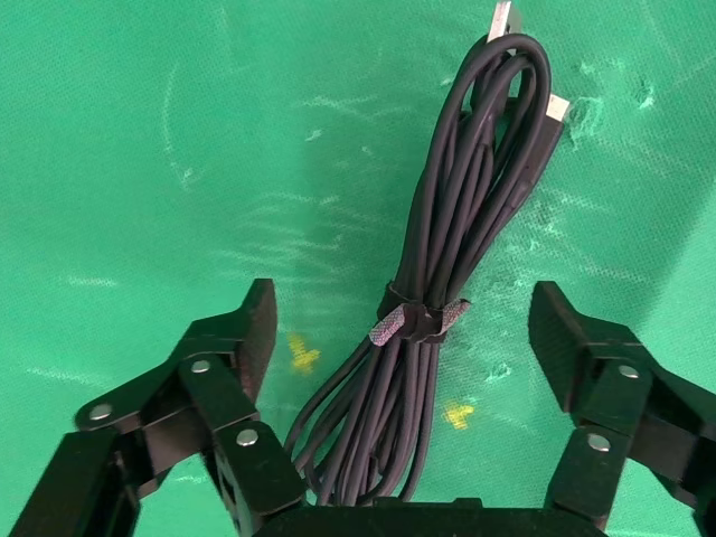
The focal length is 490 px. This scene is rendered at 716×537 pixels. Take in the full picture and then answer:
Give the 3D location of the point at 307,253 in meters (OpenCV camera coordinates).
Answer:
(-0.019, -0.006, 0.189)

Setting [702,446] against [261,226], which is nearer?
[702,446]

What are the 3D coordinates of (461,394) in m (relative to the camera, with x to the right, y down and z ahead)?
(0.042, 0.051, 0.195)

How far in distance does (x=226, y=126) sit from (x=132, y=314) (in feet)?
0.278

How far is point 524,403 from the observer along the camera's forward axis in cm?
19.4

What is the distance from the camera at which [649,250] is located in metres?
0.176

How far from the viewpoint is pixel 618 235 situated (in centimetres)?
17.6

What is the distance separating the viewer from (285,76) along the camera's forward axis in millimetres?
176

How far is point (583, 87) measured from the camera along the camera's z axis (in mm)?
167

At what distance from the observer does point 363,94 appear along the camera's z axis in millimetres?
175

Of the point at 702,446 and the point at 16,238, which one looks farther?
the point at 16,238

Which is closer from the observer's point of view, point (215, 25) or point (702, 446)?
point (702, 446)

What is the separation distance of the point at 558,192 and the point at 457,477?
124mm

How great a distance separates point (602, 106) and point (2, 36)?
0.712 ft

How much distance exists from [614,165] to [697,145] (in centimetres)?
2.9

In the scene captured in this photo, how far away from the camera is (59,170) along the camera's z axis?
0.190 metres

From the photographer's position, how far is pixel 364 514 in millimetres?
71

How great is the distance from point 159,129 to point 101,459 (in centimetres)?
13.2

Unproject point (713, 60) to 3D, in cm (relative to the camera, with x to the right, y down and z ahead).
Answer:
(12.2, -7.1, 16.1)

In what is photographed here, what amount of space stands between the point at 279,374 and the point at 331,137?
97 mm

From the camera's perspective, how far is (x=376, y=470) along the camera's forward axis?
18.7 centimetres
